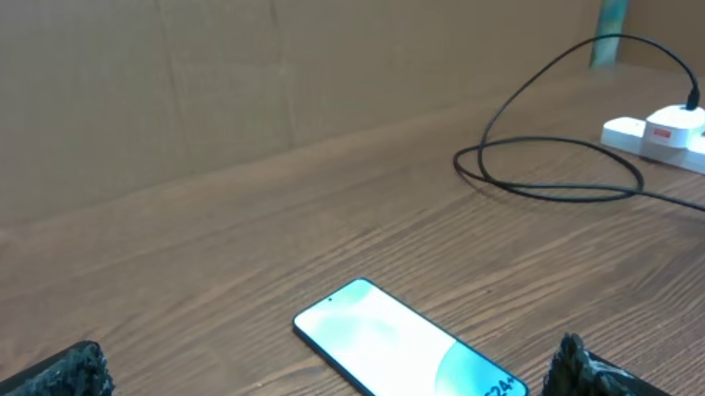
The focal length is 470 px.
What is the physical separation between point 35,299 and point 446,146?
50.3cm

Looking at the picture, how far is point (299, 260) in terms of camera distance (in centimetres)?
42.7

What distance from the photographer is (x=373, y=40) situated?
69.0cm

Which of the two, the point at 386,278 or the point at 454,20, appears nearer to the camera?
the point at 386,278

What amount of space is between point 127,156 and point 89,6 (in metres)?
0.172

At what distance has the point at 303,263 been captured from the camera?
42.2cm

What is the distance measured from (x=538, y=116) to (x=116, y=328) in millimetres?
641

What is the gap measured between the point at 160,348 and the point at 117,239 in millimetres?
188

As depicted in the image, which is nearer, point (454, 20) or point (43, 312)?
point (43, 312)

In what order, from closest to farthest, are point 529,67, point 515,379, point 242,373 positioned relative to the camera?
1. point 515,379
2. point 242,373
3. point 529,67

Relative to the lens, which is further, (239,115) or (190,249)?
(239,115)

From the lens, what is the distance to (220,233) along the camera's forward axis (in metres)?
0.478

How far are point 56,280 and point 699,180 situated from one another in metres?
0.668

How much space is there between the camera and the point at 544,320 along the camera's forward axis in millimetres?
344

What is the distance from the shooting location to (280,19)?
0.608 m

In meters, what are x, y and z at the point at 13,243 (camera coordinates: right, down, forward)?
(-0.369, 0.050, 0.488)

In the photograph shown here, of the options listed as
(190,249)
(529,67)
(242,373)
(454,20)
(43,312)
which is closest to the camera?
(242,373)

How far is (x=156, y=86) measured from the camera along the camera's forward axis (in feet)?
1.821

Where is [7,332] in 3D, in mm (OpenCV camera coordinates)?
(-280, 109, 363)

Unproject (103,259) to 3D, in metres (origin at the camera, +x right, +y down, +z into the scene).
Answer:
(-0.246, 0.061, 0.448)

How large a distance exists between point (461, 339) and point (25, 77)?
1.670 feet

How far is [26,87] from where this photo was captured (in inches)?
19.14

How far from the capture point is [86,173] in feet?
1.795
